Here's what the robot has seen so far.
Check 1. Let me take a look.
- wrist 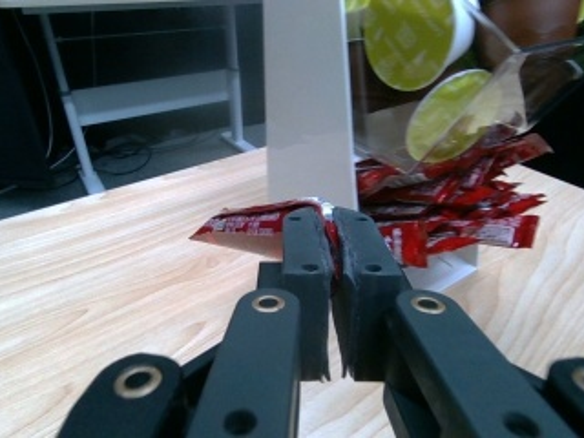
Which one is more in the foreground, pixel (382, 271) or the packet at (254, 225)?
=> pixel (382, 271)
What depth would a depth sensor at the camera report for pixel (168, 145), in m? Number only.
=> 2.046
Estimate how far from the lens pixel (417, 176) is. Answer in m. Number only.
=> 0.227
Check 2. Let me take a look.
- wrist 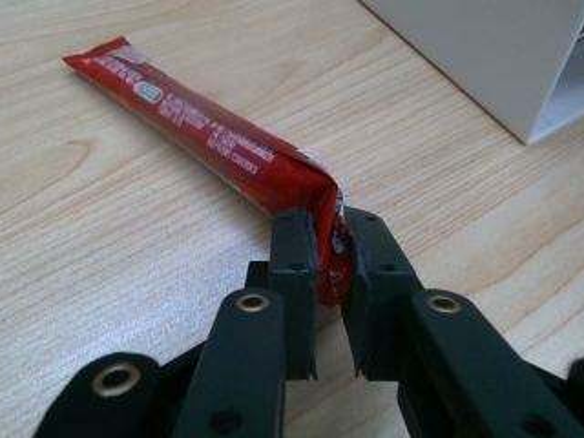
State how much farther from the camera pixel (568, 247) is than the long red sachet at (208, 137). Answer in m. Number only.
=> 0.026
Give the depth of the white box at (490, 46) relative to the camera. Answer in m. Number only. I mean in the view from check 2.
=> 0.143
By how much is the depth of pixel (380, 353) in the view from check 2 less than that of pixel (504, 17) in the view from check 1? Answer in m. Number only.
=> 0.101
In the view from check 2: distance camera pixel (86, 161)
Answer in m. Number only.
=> 0.132
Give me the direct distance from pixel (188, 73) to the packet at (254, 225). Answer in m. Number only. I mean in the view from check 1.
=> 2.074
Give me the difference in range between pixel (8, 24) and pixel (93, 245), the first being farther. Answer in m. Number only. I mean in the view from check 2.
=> 0.049
